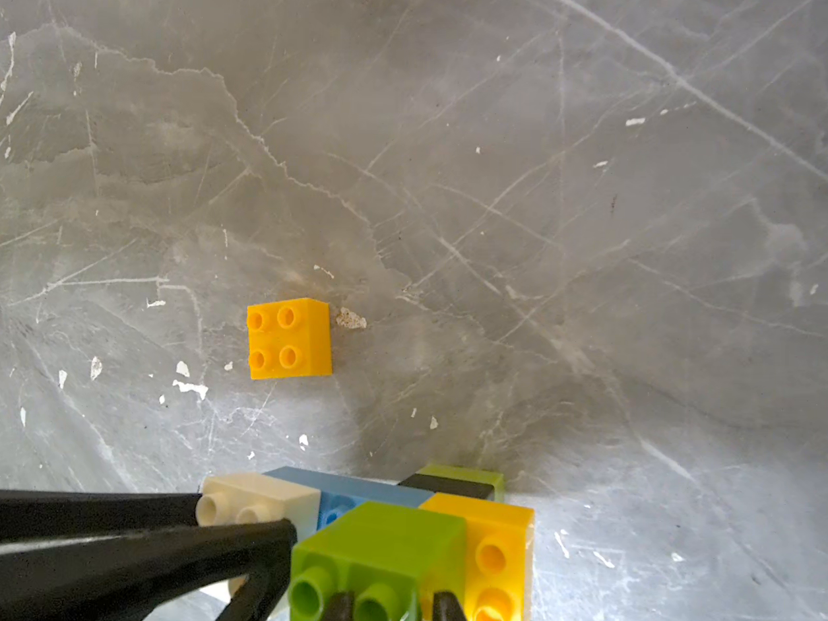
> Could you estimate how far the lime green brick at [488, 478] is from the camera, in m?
0.163 m
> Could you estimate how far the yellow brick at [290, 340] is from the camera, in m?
0.179 m
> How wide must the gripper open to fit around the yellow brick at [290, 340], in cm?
3.3 cm
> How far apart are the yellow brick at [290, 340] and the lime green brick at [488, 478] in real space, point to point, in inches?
3.6 in
